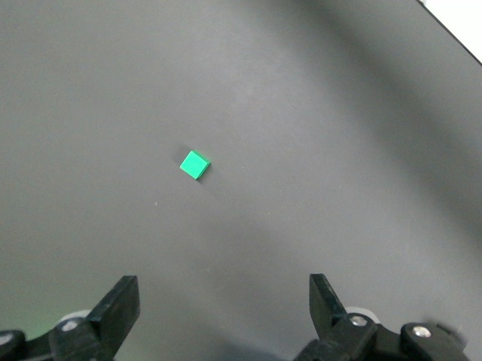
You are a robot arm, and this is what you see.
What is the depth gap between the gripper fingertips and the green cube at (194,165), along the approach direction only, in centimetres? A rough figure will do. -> The gripper's remaining advance to be level with the green cube at (194,165) is 36 cm.
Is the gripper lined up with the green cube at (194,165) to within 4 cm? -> no
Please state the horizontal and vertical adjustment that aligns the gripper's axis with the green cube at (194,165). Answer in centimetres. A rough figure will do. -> To center the green cube at (194,165) on the tool axis, the gripper moves 8 cm left and 6 cm up.
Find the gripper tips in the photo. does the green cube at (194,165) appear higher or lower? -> In the photo, the green cube at (194,165) appears higher than the gripper tips.
